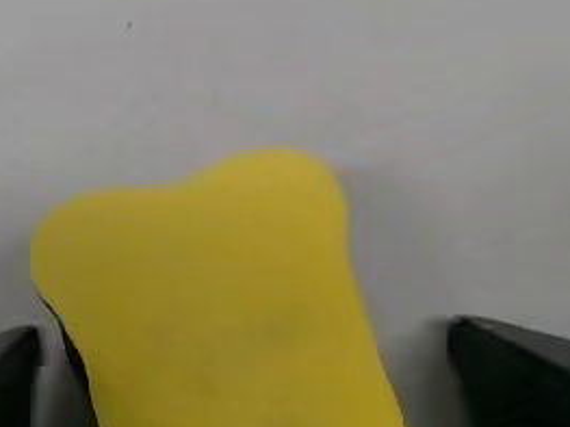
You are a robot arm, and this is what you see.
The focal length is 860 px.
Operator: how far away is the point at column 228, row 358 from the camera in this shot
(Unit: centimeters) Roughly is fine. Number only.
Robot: 9
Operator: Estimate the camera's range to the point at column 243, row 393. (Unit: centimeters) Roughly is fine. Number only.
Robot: 9
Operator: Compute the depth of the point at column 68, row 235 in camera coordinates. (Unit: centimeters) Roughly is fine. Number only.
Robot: 10
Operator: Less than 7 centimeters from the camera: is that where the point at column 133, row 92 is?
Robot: No
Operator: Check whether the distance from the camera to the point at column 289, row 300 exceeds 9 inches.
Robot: No
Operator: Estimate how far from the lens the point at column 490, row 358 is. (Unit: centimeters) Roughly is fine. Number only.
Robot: 10
